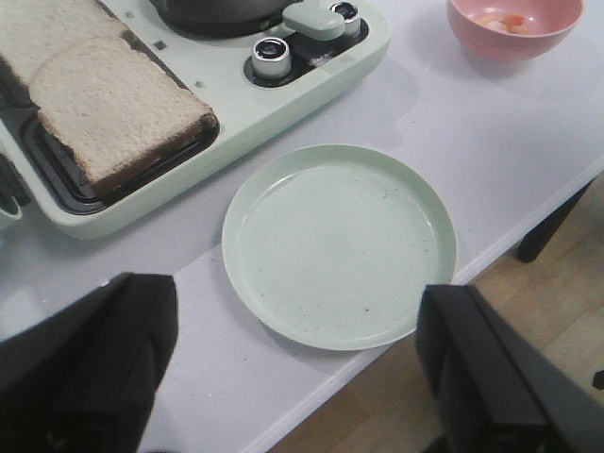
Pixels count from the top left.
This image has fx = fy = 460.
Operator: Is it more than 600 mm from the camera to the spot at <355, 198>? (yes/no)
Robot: no
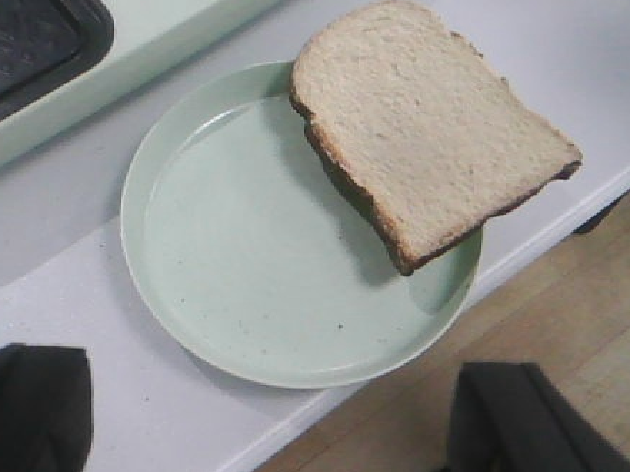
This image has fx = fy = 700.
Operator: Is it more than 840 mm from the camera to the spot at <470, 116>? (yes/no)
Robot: no
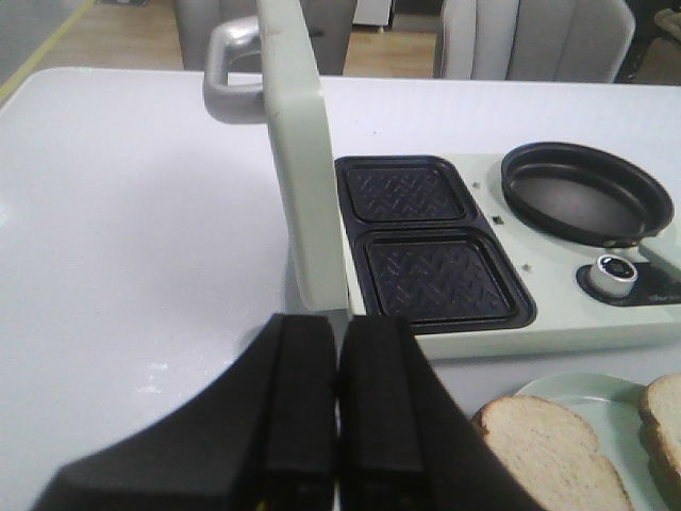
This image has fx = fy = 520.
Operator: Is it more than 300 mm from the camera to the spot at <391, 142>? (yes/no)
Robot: yes
